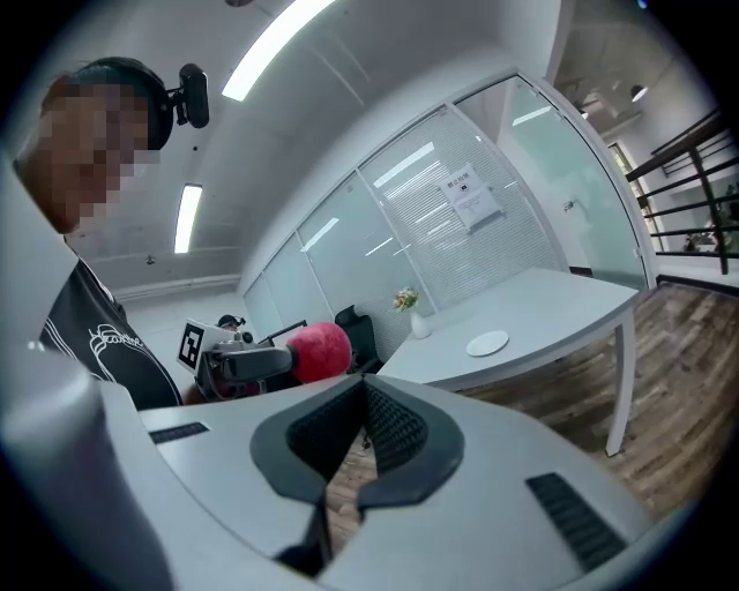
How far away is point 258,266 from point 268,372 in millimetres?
3237

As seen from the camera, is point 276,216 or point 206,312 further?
point 206,312

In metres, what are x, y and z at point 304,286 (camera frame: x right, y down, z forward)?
(-0.846, -0.066, 2.231)

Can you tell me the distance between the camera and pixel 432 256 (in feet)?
4.654

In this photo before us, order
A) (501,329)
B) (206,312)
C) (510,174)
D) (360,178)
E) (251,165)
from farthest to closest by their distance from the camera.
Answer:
(206,312), (251,165), (360,178), (510,174), (501,329)

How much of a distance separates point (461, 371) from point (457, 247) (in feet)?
3.652

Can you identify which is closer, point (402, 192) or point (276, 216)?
point (402, 192)

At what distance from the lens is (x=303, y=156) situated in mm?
1936

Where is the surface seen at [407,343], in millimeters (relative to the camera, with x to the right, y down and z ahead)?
(247, 327, 1062)

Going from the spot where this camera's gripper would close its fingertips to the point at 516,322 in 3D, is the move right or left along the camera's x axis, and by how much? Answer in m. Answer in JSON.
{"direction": "right", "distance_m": 0.568}

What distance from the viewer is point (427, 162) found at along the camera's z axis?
1278mm

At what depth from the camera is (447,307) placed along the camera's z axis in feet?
4.628

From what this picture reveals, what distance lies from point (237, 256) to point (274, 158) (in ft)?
6.992

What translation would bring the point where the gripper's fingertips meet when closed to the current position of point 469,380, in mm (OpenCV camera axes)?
(317, 218, 348)

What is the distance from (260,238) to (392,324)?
258.3 cm

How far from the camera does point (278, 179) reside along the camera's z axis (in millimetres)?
2218

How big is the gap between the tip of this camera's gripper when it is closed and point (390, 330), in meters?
1.655

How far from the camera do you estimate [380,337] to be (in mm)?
1777

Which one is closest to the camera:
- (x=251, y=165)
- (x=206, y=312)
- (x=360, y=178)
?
(x=360, y=178)

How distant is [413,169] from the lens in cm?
134.9

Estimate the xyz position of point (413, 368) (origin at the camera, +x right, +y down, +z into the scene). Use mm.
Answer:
(191, 321, 676)

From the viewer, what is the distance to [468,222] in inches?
48.12

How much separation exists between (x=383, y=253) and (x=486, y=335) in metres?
1.212

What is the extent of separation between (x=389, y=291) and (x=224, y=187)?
3.027 m

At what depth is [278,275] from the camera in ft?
8.130

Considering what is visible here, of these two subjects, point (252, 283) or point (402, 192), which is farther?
point (252, 283)

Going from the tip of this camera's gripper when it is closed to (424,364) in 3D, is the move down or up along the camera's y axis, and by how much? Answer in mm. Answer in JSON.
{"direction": "down", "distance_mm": 245}
